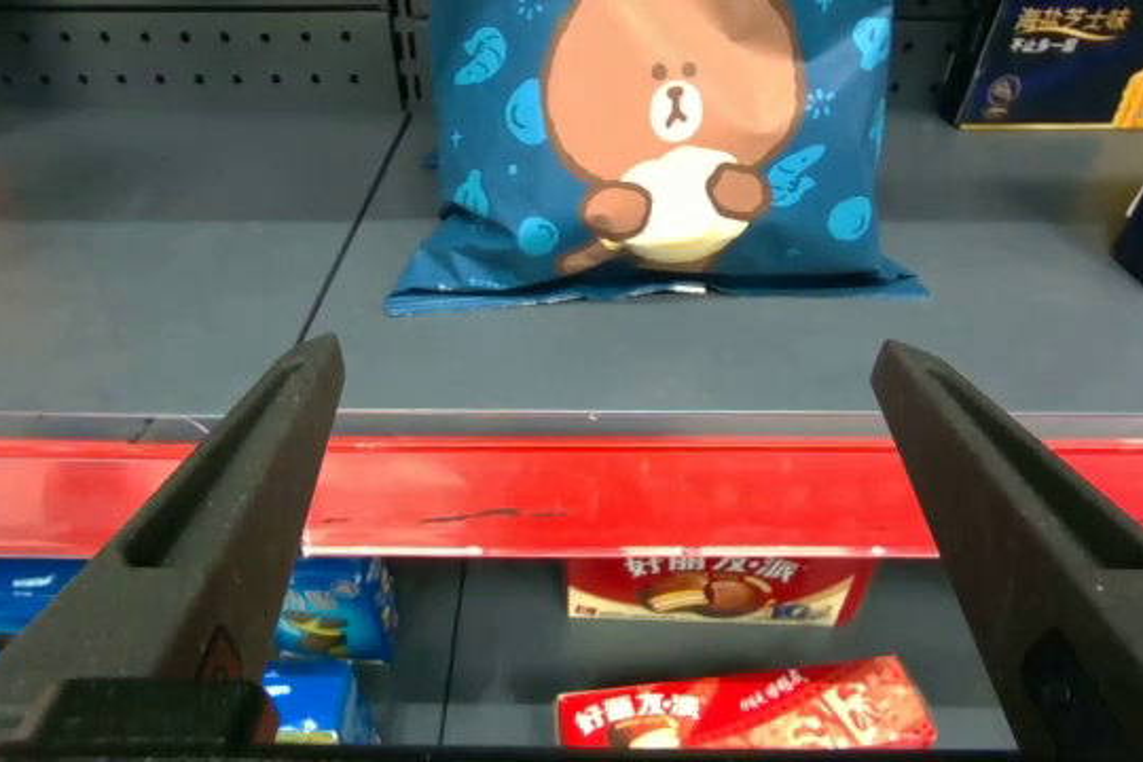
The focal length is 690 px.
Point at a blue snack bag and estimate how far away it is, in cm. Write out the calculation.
Pixel: (655, 147)
Edges: (437, 157), (881, 140)
Size in pixels = √((881 − 437)² + (157 − 140)²) = 444 px
Real size ≈ 17.3 cm
Depth = focal length × real size ÷ size in pixels = 690 × 17.3 ÷ 444 = 26.9 cm
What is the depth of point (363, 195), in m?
0.36
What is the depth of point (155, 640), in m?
0.07
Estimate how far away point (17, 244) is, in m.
0.32
